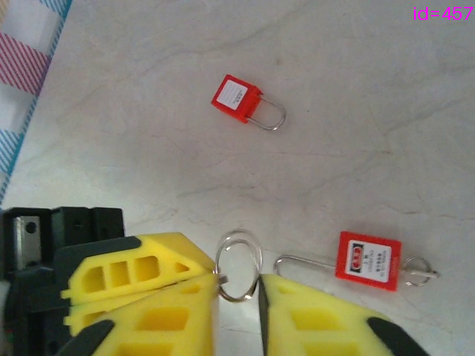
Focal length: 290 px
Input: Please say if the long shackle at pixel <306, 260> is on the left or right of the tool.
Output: Right.
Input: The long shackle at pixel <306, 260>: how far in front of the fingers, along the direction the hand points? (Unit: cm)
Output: 14.1 cm.
